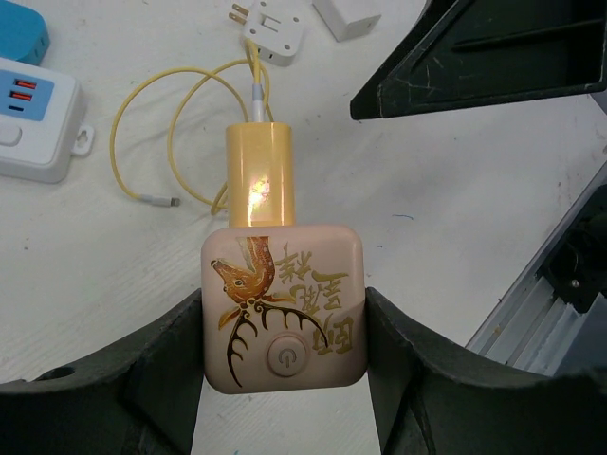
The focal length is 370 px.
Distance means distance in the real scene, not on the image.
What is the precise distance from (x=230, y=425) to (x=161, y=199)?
0.805ft

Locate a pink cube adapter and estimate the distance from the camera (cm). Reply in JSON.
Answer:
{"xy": [283, 323], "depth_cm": 12.1}

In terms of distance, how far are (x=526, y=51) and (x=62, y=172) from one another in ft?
0.96

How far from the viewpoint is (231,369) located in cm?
8.2

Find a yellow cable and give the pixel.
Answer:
(136, 87)

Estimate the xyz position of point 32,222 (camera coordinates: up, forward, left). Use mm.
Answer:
(6, 259, 196)

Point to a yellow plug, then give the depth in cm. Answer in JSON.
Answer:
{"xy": [258, 174], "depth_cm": 13.9}

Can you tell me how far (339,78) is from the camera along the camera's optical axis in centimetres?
39.9

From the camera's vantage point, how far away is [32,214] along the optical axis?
10.25 inches

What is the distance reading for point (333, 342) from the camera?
89 mm

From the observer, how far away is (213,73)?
339mm

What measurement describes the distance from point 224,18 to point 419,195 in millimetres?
269

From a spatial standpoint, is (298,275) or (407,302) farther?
(407,302)

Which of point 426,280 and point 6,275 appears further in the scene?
point 426,280

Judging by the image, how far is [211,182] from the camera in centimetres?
31.5

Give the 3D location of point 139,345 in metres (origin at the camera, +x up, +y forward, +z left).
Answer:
(-0.027, 0.088, 0.040)

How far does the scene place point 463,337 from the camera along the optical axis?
357 mm

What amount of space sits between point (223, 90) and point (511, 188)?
0.35 meters

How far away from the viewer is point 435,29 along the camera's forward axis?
0.454 feet

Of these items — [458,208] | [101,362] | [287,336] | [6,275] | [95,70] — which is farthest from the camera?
[458,208]
